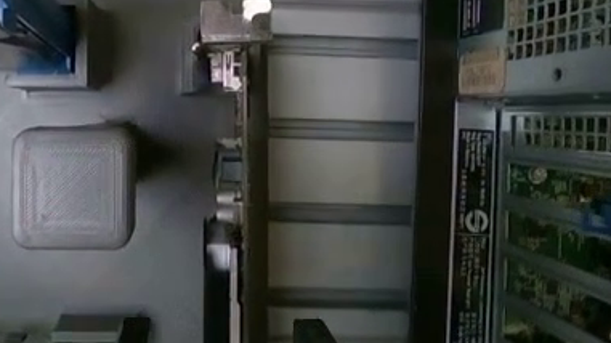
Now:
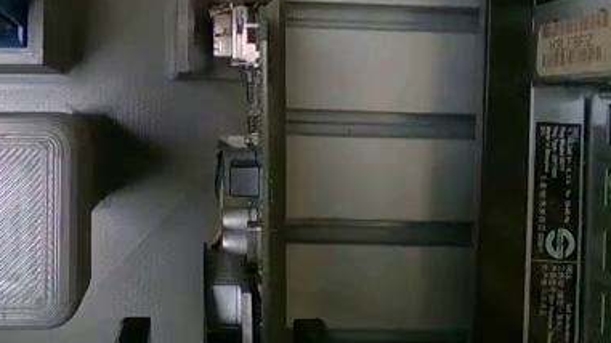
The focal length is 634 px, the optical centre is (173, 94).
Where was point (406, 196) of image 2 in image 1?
[361, 185]
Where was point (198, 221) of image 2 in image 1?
[200, 202]
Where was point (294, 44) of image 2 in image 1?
[275, 67]
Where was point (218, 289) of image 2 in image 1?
[213, 247]
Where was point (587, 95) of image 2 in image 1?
[498, 108]
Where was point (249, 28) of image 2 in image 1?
[234, 66]
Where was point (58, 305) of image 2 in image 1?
[119, 233]
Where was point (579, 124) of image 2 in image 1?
[492, 130]
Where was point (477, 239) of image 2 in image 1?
[413, 219]
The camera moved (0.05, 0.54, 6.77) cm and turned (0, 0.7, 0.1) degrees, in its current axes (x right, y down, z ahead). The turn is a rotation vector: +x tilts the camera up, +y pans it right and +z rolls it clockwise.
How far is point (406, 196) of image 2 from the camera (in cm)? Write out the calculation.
In image 1: (361, 185)
Lens distortion: small
With the camera's turn undone = (361, 185) rotated by (0, -0.7, -0.1) degrees = (353, 184)
Parallax in x = 353 − 406 = -53 px
Pixels from centre = 353 − 173 = 180 px
Depth = (focal length × move right − pixels from centre × move ahead) ÷ parallax = (634 × 0.05 − 180 × 6.77) ÷ (-53) = (31.7 − 1218.6) ÷ (-53) = -1186.9 ÷ (-53) = 22.4 cm
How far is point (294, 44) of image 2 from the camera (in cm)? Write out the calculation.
In image 1: (275, 67)
Lens distortion: small
With the camera's turn undone = (275, 67) rotated by (0, -0.7, -0.1) degrees = (267, 67)
Parallax in x = 267 − 294 = -27 px
Pixels from centre = 267 − 173 = 94 px
Depth = (focal length × move right − pixels from centre × move ahead) ÷ parallax = (634 × 0.05 − 94 × 6.77) ÷ (-27) = (31.7 − 636.38) ÷ (-27) = -604.68 ÷ (-27) = 22.4 cm
